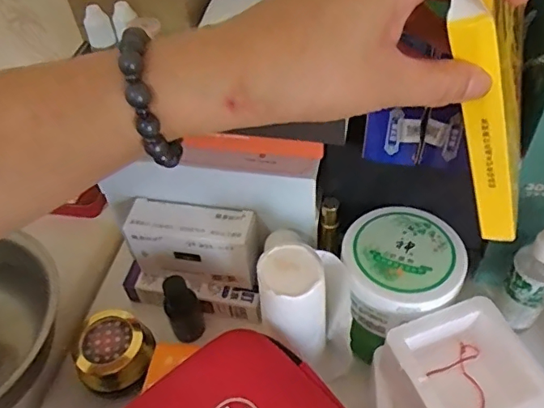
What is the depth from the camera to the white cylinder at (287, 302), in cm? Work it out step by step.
Opposite edges: (296, 243), (309, 361)
Real size parallel to the image plane ≈ 9.4 cm
Size in pixels = √((309 − 296)² + (361 − 243)²) = 119 px
Focal length ≈ 520 px
Depth = focal length × real size ÷ size in pixels = 520 × 9.4 ÷ 119 = 41.1 cm
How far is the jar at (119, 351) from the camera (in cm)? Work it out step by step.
Opposite edges: (113, 309), (113, 393)
Real size parallel to the image plane ≈ 7.2 cm
Size in pixels = 393 − 309 = 84 px
Depth = focal length × real size ÷ size in pixels = 520 × 7.2 ÷ 84 = 44.6 cm
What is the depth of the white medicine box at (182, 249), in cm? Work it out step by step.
Opposite edges: (122, 233), (258, 249)
Real size parallel to the image plane ≈ 12.6 cm
Size in pixels = √((258 − 122)² + (249 − 233)²) = 137 px
Depth = focal length × real size ÷ size in pixels = 520 × 12.6 ÷ 137 = 47.8 cm
